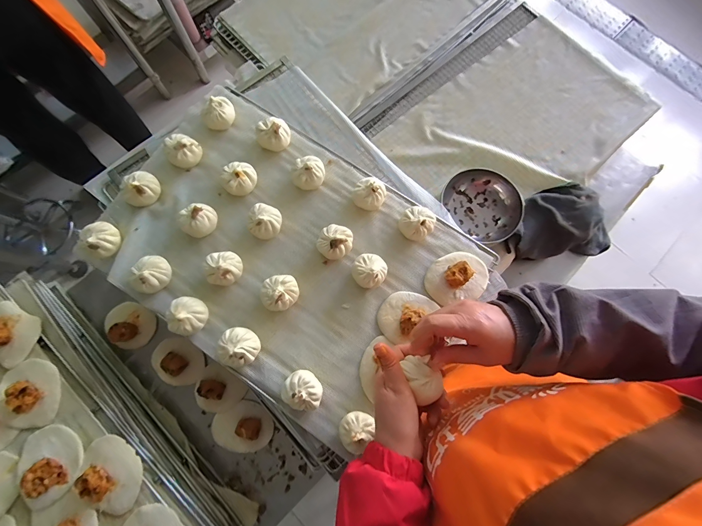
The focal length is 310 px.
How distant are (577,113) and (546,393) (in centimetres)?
66.1

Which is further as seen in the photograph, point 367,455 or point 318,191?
point 318,191

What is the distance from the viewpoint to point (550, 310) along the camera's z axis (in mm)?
307

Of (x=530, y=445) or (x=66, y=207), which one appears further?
(x=66, y=207)

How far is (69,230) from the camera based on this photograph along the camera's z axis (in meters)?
1.295

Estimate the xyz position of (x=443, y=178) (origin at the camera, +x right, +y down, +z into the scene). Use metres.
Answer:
(0.189, -0.173, 0.630)

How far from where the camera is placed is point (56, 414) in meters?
0.484

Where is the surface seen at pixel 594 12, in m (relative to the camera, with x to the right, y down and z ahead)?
(1.448, -1.489, 1.832)

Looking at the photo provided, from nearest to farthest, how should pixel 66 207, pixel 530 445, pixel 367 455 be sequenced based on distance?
1. pixel 530 445
2. pixel 367 455
3. pixel 66 207

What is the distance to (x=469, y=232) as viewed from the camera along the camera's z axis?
589 mm

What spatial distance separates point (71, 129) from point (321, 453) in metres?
1.388

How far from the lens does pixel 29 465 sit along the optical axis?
46.2 centimetres

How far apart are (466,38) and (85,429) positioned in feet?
3.513

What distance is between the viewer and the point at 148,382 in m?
0.592

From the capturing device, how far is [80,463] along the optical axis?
1.527 feet

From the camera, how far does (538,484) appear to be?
20.3 centimetres

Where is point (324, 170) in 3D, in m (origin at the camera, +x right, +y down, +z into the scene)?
(-0.045, -0.161, 0.539)

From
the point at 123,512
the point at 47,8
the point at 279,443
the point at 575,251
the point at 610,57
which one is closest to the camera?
the point at 123,512

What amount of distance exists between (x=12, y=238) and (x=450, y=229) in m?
1.699

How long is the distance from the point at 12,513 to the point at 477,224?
87.2 cm

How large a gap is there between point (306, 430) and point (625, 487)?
380mm

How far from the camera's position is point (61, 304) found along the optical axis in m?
0.580

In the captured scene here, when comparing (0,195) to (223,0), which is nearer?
(0,195)
